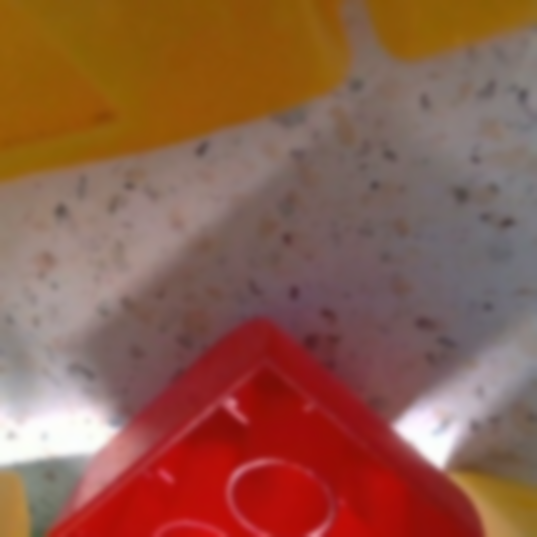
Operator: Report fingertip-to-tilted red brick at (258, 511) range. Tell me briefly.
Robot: 2.2 centimetres from the fingertips.
